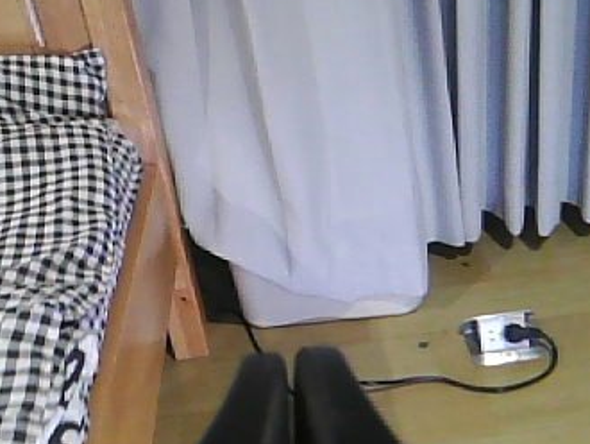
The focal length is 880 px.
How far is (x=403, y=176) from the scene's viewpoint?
4.814 ft

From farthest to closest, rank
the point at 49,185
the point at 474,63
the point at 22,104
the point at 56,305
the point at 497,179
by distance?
the point at 497,179 → the point at 474,63 → the point at 22,104 → the point at 49,185 → the point at 56,305

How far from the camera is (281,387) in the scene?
105 millimetres

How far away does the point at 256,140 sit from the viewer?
1.414 metres

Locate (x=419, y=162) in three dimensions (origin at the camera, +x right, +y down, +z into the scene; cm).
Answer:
(22.5, -10.8, 160.6)

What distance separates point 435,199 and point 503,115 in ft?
0.645

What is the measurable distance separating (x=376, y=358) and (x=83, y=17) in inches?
28.98

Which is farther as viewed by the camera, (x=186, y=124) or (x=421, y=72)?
(x=421, y=72)

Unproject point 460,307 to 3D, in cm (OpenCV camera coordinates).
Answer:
(29.8, 15.3, 161.7)

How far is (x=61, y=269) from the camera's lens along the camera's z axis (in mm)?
940

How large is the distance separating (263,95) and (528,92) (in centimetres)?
50.5

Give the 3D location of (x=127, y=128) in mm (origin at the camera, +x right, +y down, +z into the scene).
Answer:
(-253, -142, 1338)

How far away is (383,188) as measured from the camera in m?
1.473

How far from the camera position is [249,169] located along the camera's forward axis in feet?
4.686

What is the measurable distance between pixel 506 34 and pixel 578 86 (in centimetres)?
18.0

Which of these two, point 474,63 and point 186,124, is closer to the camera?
point 186,124

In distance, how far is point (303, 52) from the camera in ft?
4.512

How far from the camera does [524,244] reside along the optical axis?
1.750 metres

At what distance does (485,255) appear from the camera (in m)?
1.738

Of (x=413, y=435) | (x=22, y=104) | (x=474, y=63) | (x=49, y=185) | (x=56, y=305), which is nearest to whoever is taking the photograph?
(x=56, y=305)

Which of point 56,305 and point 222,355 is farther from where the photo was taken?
point 222,355

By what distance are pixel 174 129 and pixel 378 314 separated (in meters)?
0.503

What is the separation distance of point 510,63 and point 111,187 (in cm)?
77.4
